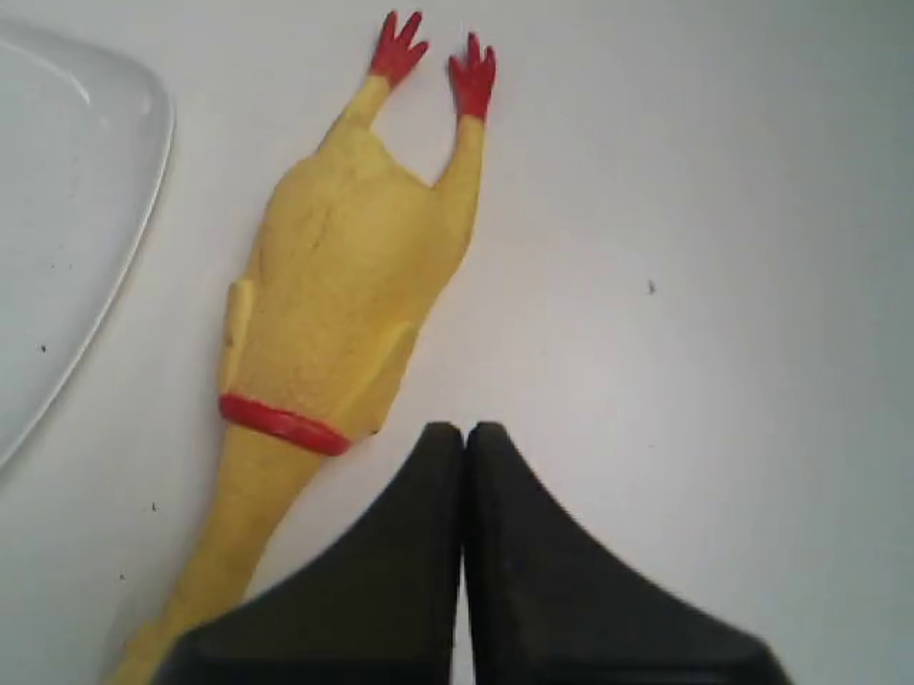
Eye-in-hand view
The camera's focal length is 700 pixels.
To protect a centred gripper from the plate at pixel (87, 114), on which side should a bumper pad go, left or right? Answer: Left.
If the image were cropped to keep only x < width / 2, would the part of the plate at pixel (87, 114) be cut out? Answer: No.
